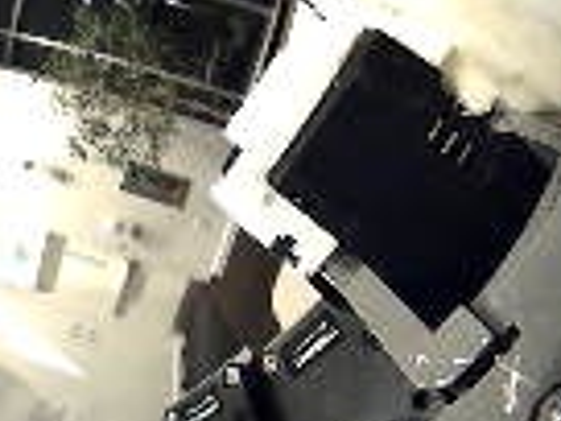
From the viewpoint of this photo, the spot at pixel 237,282 is 3.08 m away.
From the spot at pixel 125,92 to the spot at pixel 237,282 it is 2.03 m.
Looking through the camera, the spot at pixel 63,175 is about 2.98 m away.
The spot at pixel 167,212 has a depth from the camera of 3.47 m.
The depth of the spot at pixel 171,328 minus the depth of the spot at pixel 6,6 comes out to 1.92 m.
